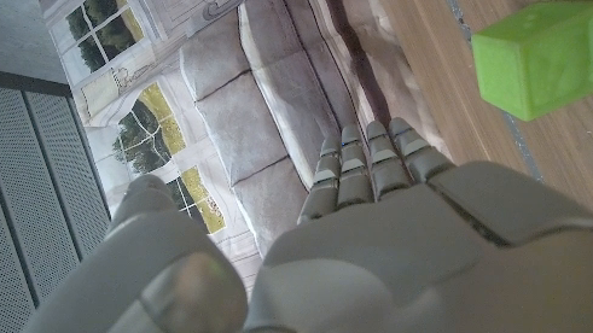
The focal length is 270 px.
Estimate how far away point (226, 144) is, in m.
0.589
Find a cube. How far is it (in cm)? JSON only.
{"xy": [540, 50], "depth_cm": 17.1}
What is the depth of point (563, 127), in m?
0.234
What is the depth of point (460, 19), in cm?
32.0
